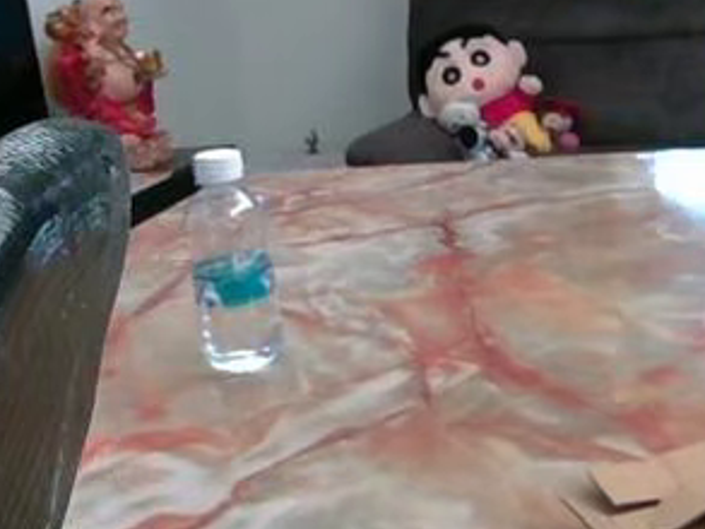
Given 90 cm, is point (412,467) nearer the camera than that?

yes

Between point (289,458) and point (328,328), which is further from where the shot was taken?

point (328,328)

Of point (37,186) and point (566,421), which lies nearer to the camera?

point (37,186)

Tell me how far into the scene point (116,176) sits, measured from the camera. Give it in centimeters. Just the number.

9.6

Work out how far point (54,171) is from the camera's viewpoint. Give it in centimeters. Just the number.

7.9

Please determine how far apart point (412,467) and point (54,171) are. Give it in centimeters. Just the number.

42.2

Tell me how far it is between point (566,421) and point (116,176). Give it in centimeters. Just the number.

44.6

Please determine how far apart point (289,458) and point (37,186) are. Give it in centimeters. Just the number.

44.1

